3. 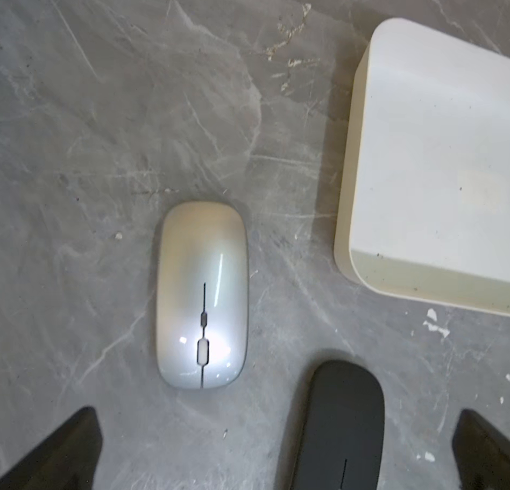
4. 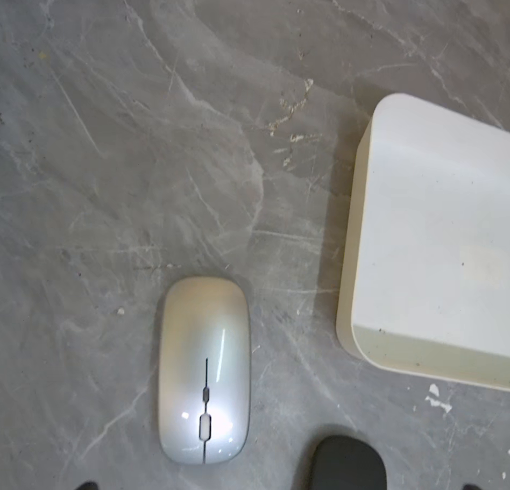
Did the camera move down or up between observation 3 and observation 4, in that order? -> up
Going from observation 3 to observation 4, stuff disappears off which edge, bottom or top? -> bottom
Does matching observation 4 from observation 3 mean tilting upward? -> yes
